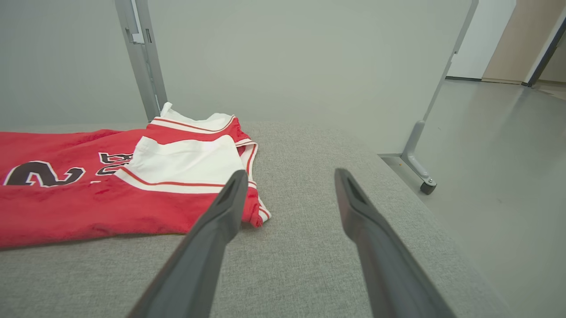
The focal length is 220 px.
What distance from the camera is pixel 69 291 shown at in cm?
16.3

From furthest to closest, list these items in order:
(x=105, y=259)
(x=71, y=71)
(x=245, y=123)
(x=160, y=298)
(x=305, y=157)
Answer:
(x=71, y=71) > (x=245, y=123) > (x=305, y=157) > (x=105, y=259) > (x=160, y=298)

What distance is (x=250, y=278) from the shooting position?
0.616 ft

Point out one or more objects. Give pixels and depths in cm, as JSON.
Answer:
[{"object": "castered frame leg", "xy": [420, 172], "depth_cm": 90.0}, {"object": "garment", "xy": [111, 186], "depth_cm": 24.1}]

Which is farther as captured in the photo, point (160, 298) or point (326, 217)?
point (326, 217)

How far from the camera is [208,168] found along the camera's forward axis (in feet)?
0.913

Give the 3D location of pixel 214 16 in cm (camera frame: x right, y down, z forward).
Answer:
(-18.8, -39.3, 59.3)

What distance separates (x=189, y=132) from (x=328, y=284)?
0.990 feet

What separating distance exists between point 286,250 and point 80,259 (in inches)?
7.23

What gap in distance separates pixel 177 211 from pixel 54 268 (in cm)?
10.7

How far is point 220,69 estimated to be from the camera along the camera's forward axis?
0.673m

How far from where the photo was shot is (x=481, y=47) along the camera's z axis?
2.546 meters

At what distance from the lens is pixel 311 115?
0.807 metres

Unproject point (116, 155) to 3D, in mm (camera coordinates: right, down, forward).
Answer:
(-235, -4, 304)

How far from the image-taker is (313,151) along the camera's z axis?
0.373 meters

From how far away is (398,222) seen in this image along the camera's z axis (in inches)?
10.28

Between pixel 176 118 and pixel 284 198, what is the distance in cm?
25.5

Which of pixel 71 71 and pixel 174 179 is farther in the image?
pixel 71 71
